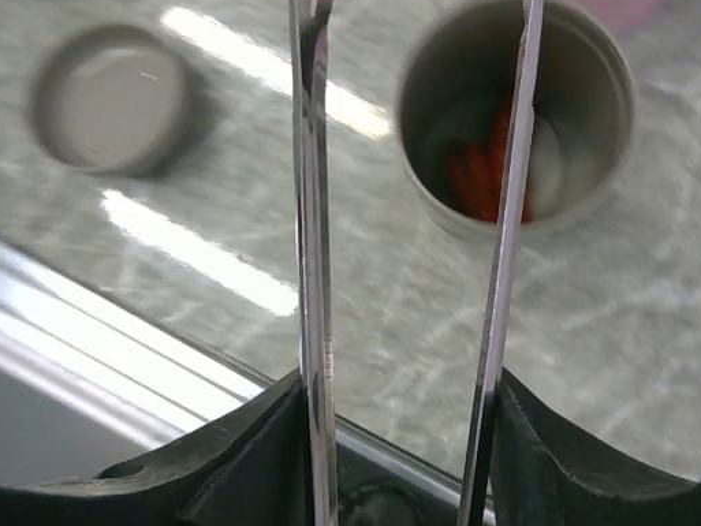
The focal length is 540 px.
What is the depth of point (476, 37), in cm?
25.9
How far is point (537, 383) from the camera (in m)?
0.400
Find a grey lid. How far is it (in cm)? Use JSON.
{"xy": [108, 103], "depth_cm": 38.8}
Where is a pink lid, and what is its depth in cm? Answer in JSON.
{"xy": [622, 8], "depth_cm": 33.6}
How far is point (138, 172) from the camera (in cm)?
38.1
